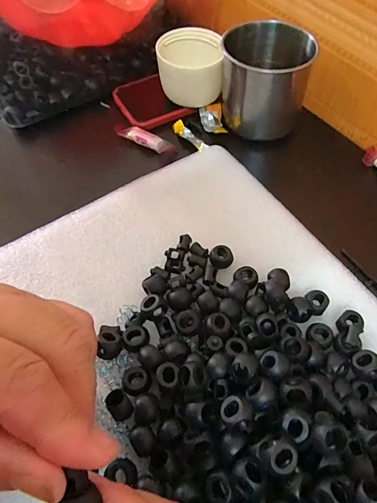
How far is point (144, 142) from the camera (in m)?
0.341
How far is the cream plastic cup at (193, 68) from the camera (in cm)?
36.7
